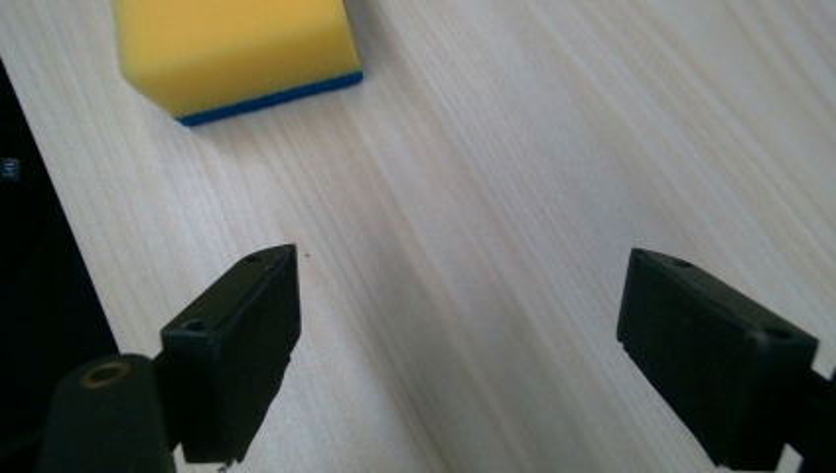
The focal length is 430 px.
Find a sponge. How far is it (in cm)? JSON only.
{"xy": [221, 58], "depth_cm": 12.7}
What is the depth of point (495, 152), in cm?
15.2
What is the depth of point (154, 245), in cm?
14.9
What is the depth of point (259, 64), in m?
0.133
